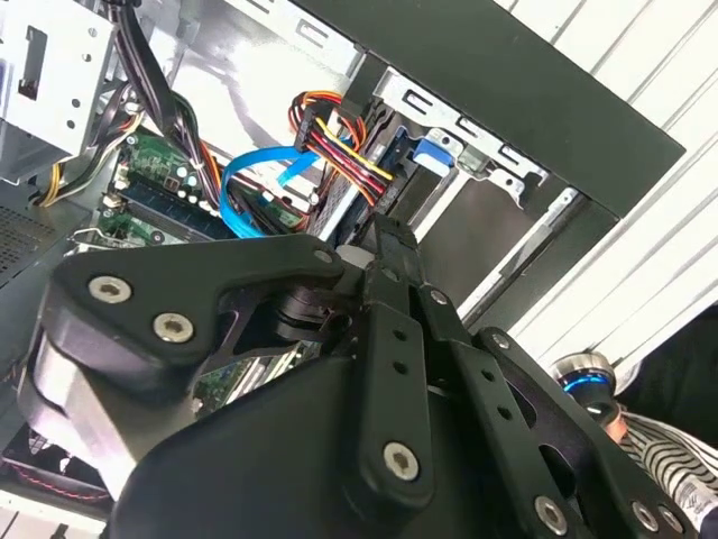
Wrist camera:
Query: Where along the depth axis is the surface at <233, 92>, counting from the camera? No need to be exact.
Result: 33cm
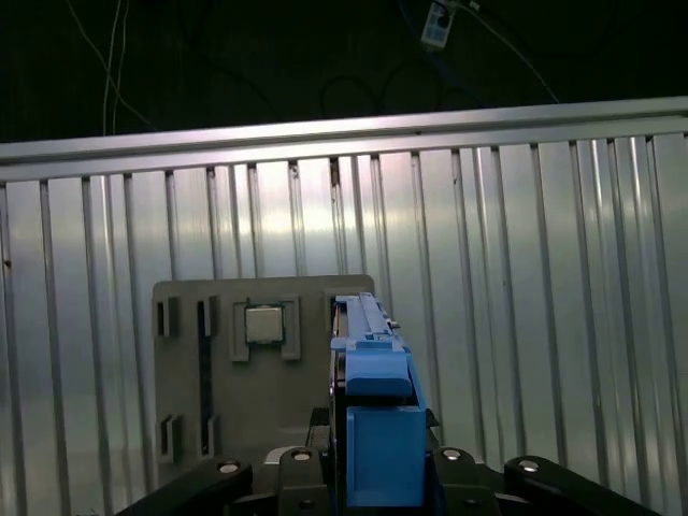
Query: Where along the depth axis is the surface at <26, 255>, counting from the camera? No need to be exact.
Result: 40cm
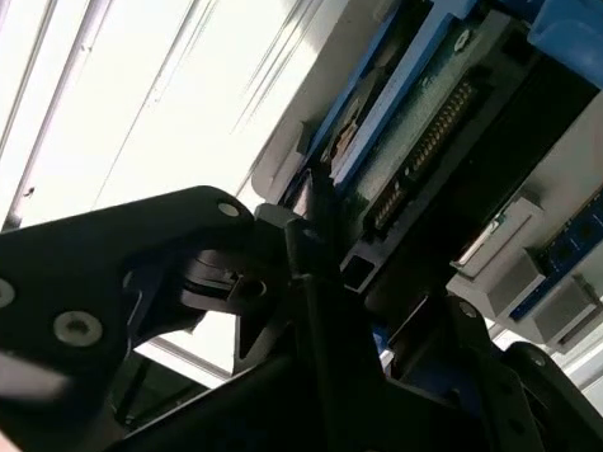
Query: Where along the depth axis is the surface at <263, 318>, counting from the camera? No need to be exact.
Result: 11cm
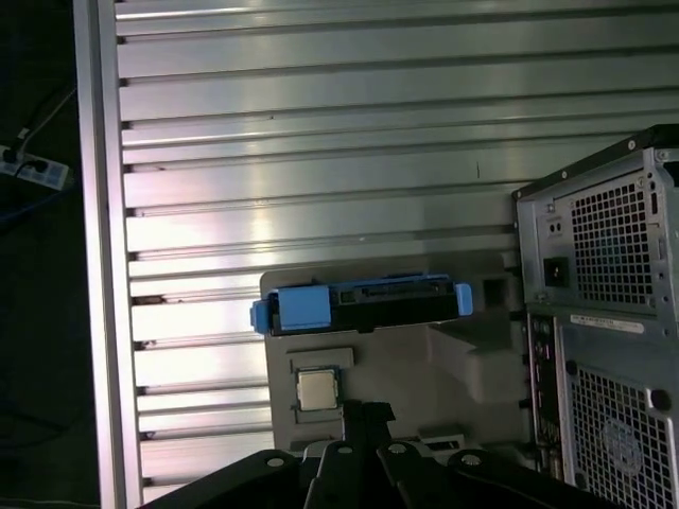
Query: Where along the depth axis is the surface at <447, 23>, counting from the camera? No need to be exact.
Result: 39cm
